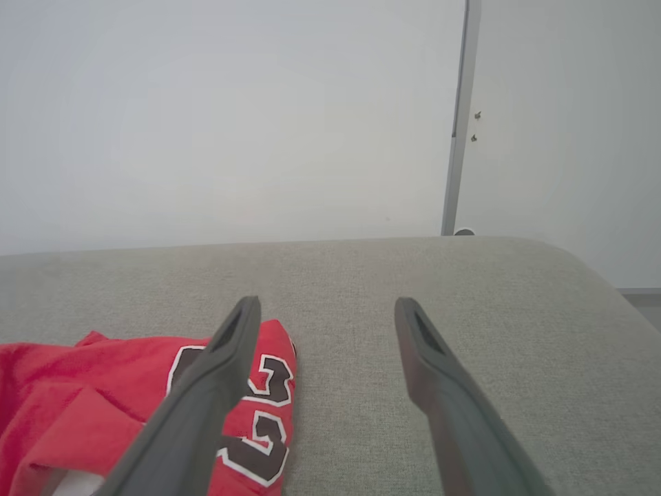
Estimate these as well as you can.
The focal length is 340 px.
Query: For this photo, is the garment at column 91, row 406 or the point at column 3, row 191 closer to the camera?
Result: The garment at column 91, row 406
